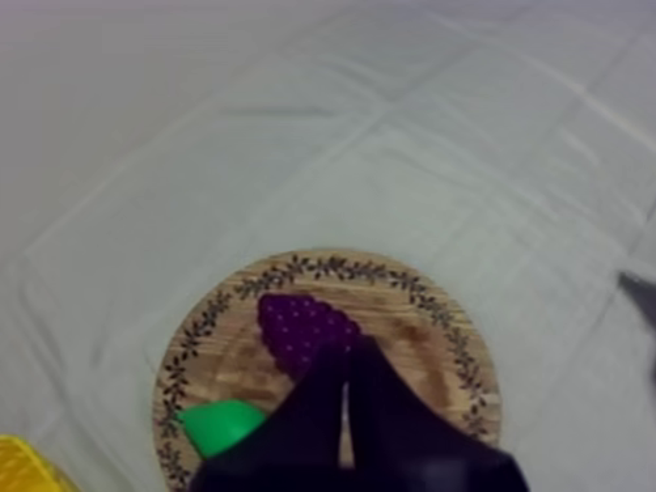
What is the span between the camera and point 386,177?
583mm

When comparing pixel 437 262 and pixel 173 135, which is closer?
pixel 437 262

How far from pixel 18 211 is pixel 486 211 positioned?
570 millimetres

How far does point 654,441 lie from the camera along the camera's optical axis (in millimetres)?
410

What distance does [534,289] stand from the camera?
0.503 m

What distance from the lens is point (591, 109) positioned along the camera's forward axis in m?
0.638

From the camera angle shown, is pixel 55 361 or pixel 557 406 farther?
pixel 55 361

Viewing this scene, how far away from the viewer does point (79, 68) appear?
0.583m

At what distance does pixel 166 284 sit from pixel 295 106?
0.287 m

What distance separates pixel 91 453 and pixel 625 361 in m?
0.555

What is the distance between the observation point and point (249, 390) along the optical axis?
0.466 meters

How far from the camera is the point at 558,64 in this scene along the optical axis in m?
0.686

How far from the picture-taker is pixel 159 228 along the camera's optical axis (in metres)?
0.562

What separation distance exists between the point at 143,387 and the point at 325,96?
0.429 metres

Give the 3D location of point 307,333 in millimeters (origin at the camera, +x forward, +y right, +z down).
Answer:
(440, -18, 76)

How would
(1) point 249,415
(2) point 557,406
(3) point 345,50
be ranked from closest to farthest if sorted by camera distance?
1. (1) point 249,415
2. (2) point 557,406
3. (3) point 345,50

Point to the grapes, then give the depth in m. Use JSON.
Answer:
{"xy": [303, 330], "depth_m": 0.442}

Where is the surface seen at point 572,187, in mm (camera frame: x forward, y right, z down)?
(568, 300, -72)
